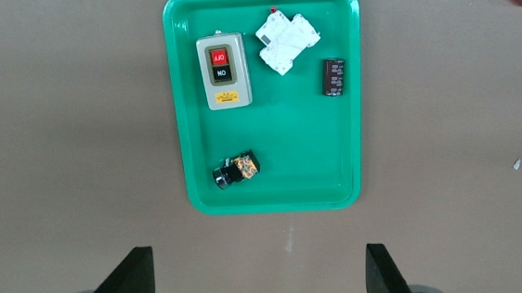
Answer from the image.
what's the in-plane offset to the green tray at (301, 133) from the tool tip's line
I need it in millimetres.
35 mm right, 3 mm up.
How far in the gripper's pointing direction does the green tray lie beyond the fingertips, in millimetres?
386 mm.
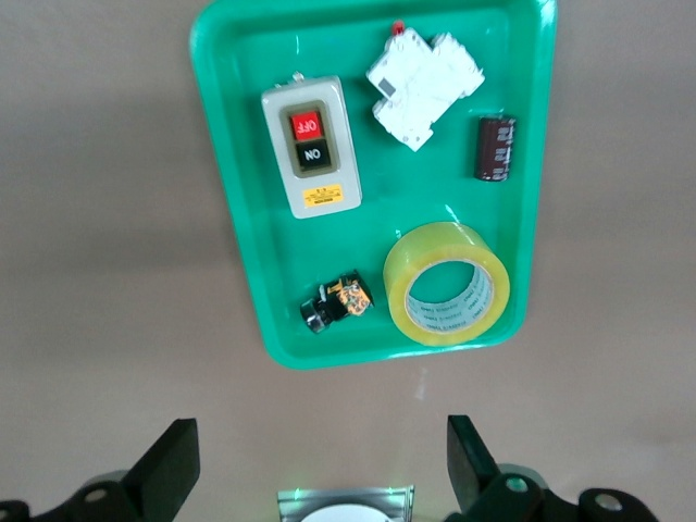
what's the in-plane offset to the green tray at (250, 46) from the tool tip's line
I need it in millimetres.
66 mm left, 214 mm up.
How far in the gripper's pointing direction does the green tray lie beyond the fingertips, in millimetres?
172 mm.
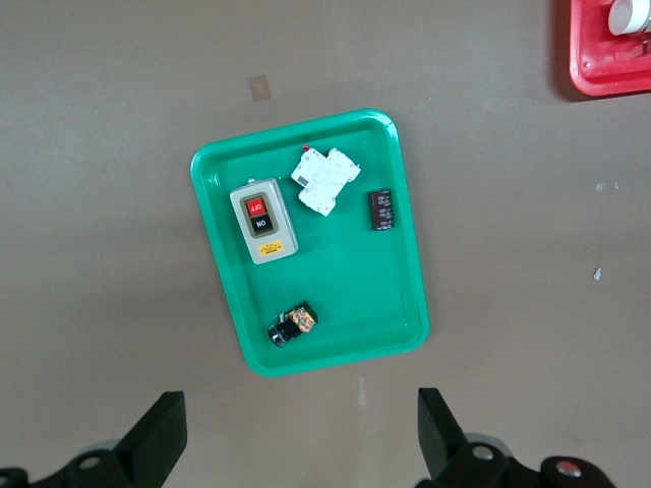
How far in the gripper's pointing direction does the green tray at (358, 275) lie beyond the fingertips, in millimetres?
389 mm.
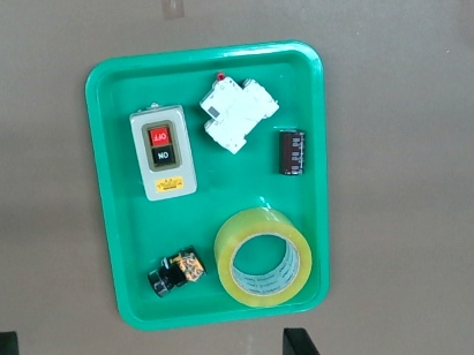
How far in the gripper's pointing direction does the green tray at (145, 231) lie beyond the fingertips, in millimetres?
389 mm.
